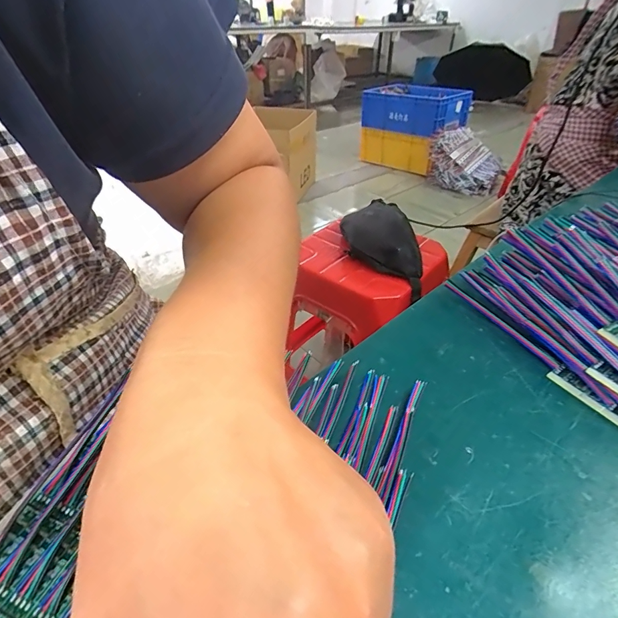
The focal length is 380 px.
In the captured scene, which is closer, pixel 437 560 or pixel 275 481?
pixel 275 481

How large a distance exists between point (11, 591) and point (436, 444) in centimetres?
19.6

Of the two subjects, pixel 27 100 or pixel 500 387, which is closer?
pixel 27 100

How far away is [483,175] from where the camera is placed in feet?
7.31

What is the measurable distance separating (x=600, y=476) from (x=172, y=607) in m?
0.20

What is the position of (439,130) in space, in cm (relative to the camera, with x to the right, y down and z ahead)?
(78.7, -107.6, 229.7)

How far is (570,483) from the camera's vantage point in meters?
0.19

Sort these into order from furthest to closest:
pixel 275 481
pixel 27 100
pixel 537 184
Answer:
1. pixel 537 184
2. pixel 27 100
3. pixel 275 481

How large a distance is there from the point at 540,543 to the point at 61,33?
0.28 meters

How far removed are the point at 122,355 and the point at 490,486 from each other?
228mm

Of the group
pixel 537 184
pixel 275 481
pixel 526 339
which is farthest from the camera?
pixel 537 184

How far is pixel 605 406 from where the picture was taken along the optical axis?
0.727 ft

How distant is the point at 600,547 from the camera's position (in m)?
0.16

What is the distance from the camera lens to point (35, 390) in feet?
0.63

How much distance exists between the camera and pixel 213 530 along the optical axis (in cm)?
9.0

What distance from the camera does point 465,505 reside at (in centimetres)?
17.9

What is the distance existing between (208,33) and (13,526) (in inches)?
9.72

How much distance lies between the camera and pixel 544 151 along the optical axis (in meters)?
0.86

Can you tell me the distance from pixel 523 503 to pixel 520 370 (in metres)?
0.09

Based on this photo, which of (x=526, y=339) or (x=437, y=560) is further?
(x=526, y=339)

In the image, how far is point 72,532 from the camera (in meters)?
0.17

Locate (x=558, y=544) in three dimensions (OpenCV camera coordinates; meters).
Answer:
(0.108, 0.102, 0.165)

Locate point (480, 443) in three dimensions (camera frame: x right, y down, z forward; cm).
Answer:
(9.2, 7.2, 20.4)
